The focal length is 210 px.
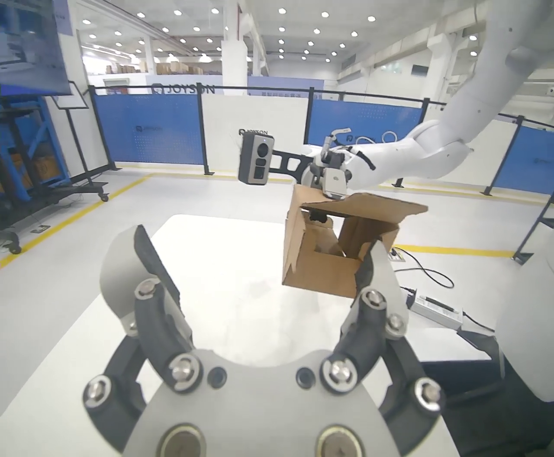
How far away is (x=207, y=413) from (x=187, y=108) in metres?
3.339

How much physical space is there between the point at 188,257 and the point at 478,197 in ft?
13.424

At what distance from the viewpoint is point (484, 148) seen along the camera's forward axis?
106.95 inches

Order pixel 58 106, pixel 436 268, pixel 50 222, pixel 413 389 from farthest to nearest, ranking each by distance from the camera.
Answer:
pixel 58 106
pixel 50 222
pixel 436 268
pixel 413 389

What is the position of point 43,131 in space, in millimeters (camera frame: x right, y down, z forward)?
(-2433, -1111, 2069)

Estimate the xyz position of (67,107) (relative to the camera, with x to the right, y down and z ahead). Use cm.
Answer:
(-210.2, -133.2, 202.2)

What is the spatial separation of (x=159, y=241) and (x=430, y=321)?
4.600 feet

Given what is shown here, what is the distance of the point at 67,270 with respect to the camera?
1.275 m

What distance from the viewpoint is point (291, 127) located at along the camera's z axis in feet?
9.164

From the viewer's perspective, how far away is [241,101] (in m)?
2.665

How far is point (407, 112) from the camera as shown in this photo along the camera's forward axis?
101.75 inches

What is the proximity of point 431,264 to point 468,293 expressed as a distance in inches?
12.11

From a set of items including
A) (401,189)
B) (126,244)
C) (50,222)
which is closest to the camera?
(126,244)

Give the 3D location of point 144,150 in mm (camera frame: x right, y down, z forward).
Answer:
(-1822, -1242, 3077)

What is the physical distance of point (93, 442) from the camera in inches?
8.47

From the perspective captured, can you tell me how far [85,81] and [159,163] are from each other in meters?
1.370

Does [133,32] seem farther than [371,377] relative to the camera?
Yes

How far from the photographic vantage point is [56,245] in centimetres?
149.1

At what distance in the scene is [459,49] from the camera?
329.5 centimetres

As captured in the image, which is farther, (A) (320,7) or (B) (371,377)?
(A) (320,7)

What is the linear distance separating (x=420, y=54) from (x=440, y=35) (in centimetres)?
62.8

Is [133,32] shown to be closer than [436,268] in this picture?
No

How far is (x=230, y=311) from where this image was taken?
40.3 cm
